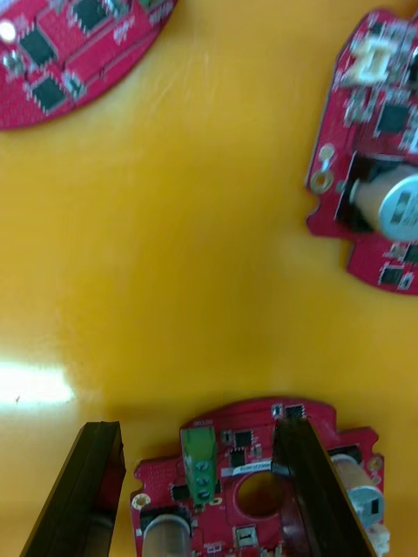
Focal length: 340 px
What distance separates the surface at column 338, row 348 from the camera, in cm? 11cm
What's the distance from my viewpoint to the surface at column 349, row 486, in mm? 107mm
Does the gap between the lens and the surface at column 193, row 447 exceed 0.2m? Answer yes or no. no
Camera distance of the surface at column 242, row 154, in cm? 9cm
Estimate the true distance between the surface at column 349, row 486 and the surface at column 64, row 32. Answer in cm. 15cm
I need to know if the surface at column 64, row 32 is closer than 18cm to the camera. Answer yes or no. yes
